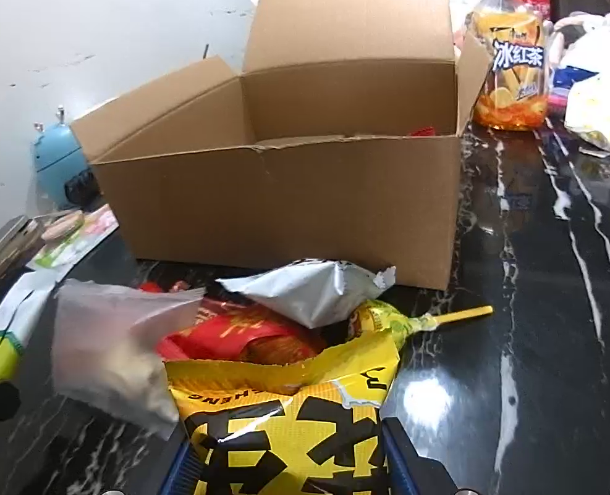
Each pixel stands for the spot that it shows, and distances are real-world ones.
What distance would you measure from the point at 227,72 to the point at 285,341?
1.137 feet

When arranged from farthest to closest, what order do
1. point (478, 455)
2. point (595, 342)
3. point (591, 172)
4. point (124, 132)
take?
point (591, 172)
point (124, 132)
point (595, 342)
point (478, 455)

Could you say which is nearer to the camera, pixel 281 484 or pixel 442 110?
pixel 281 484

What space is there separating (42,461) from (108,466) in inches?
1.89

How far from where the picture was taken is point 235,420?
89 millimetres

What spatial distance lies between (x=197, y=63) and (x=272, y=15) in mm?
122

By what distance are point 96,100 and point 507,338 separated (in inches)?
23.12

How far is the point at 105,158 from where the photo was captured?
24.9cm

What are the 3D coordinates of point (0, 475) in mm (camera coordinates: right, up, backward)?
(-177, -119, -135)

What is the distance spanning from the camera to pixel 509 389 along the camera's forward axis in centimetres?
14.3

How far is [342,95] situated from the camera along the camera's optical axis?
1.256ft

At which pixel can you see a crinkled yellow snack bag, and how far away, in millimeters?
[292,460], 84 millimeters

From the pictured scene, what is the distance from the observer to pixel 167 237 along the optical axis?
25.0 centimetres

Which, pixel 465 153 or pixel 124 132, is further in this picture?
pixel 465 153

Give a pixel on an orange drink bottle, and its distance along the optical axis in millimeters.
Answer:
(512, 71), 351 millimeters

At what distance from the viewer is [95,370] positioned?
160 mm

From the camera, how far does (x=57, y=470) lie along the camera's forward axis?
0.14 m

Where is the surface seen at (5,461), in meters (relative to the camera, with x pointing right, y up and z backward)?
(-0.175, -0.113, -0.143)

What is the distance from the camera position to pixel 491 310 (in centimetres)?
18.0
